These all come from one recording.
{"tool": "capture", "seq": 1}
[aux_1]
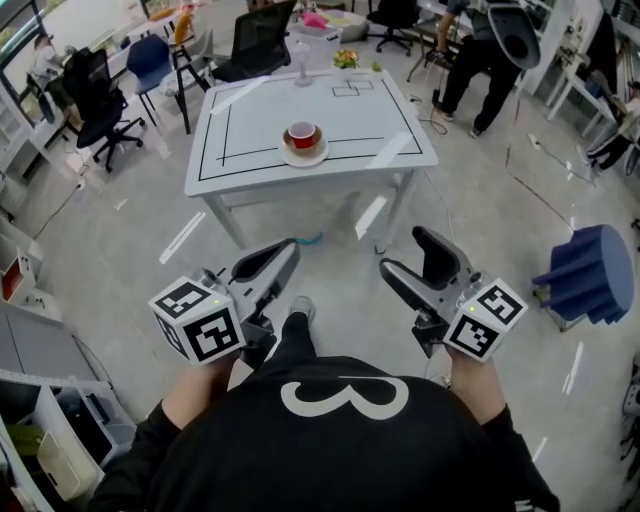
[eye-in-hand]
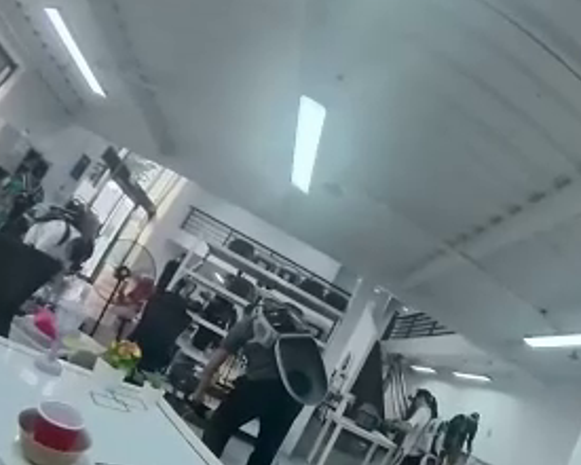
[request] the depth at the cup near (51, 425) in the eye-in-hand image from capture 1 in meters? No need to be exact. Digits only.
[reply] 0.3
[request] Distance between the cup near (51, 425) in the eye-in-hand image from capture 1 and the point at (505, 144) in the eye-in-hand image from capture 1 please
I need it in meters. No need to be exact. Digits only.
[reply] 2.4
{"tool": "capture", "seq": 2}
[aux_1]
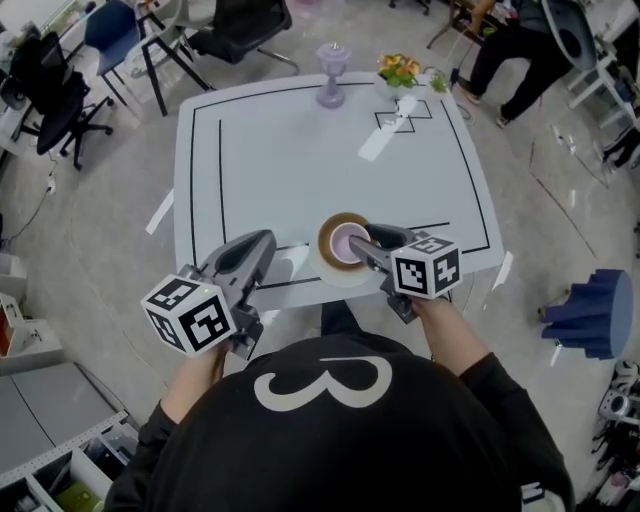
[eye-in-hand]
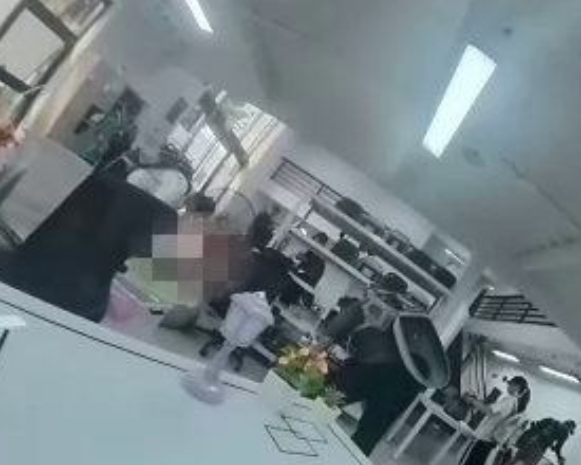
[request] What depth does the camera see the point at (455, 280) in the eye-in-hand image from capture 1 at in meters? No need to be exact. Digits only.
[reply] 3.3
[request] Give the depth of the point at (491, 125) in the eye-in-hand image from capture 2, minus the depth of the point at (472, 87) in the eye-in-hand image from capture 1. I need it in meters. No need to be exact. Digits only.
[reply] 0.5
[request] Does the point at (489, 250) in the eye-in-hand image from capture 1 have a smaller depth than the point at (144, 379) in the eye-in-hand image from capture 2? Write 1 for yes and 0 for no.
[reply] 0
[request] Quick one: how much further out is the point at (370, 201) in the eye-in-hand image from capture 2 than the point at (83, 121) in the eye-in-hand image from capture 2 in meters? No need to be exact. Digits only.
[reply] 0.9
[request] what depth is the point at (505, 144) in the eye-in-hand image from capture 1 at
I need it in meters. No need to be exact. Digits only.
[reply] 1.9
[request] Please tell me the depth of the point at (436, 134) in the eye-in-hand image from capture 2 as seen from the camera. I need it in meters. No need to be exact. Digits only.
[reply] 2.4
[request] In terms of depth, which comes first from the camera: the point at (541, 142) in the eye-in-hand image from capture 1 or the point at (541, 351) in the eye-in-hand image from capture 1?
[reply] point at (541, 142) in the eye-in-hand image from capture 1
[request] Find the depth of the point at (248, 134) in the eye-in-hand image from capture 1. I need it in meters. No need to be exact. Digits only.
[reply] 3.4
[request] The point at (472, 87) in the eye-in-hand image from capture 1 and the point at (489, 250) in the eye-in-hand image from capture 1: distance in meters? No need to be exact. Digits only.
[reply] 1.4
